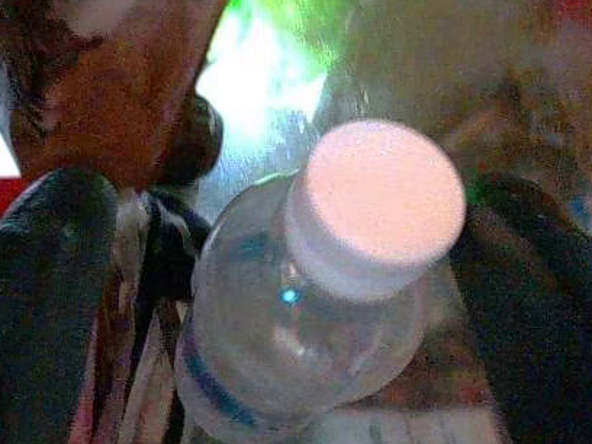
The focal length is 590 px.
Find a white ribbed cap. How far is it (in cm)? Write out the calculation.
Location: (375, 205)
Opposite edges: (321, 284), (426, 136)
Apparent size = sqrt((426 - 321)^2 + (284 - 136)^2) = 181 px
Real size ≈ 2.8 cm
Depth = focal length * real size / apparent size = 590 * 2.8 / 181 = 9.1 cm
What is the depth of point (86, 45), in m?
0.29
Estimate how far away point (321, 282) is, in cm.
9.5
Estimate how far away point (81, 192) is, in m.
0.09
